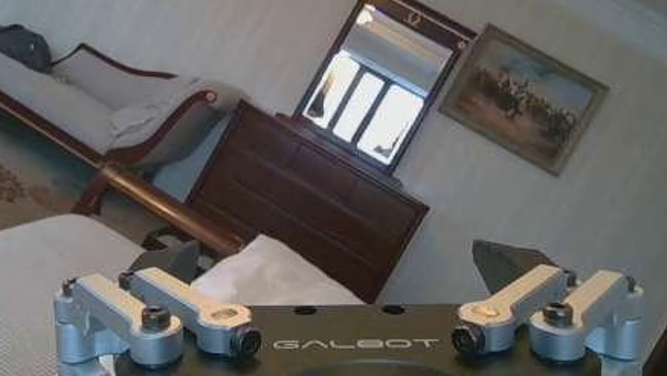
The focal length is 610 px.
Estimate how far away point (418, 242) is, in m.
3.603
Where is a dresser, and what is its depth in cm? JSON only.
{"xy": [277, 182], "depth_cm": 324.8}
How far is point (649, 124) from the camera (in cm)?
351.5
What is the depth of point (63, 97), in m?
3.209
